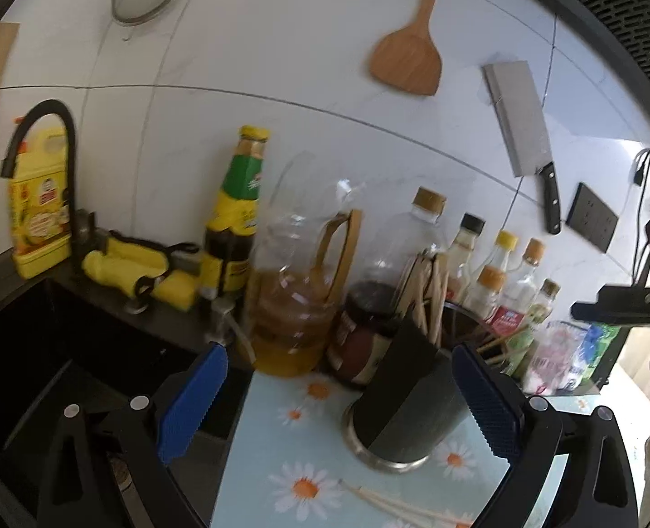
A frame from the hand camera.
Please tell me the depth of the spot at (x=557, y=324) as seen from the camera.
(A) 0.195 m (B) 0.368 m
(B) 0.368 m
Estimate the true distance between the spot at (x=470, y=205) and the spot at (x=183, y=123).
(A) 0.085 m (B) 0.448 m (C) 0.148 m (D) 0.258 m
(B) 0.448 m
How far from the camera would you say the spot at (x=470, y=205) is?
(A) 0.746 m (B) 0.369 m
(B) 0.369 m
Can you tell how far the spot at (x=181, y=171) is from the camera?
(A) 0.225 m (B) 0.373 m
(B) 0.373 m
